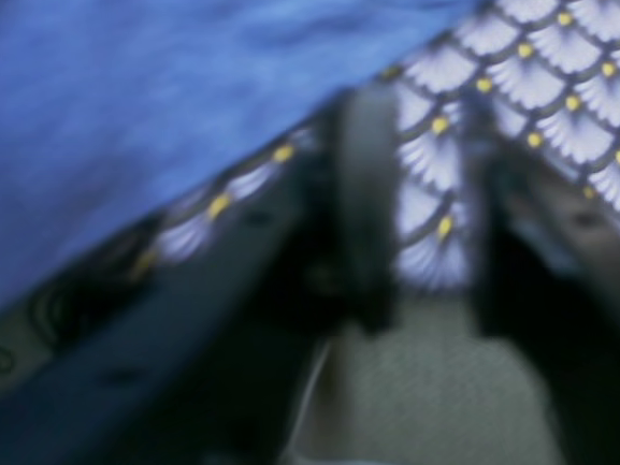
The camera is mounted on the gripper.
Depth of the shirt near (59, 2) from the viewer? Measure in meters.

0.215m

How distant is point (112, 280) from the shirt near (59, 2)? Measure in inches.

3.9in

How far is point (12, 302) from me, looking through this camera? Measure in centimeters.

19.8cm

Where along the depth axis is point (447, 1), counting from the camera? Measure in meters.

0.229m

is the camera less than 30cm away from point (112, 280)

yes

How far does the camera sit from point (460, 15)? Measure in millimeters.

228mm

